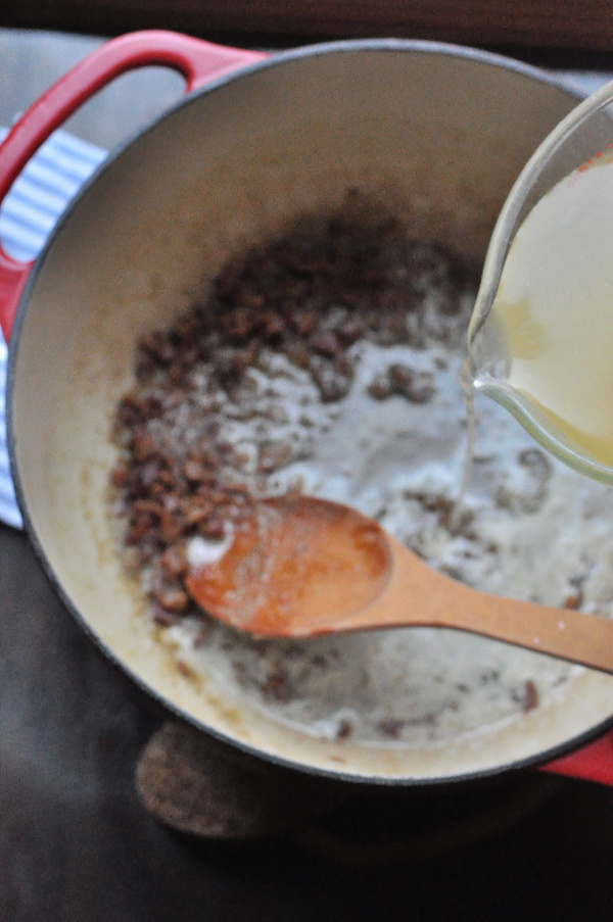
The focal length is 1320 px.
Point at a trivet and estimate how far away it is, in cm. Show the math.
Position in the image: (323, 805)
Endpoints: (136, 783), (528, 817)
Apparent span = sqrt((528 - 136)^2 + (817 - 783)^2) = 393 px
Real span: about 15.3 cm
Distance = focal length * real span / apparent span = 1320 * 15.3 / 393 = 51.4 cm
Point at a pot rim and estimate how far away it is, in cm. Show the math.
Position in the image: (11, 426)
Endpoints: (262, 58), (272, 763)
Apparent span = sqrt((272 - 262)^2 + (763 - 58)^2) = 705 px
Real span: about 25.8 cm
Distance = focal length * real span / apparent span = 1320 * 25.8 / 705 = 48.3 cm
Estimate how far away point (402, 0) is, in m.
0.545
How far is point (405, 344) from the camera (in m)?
0.568
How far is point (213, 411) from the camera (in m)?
0.561
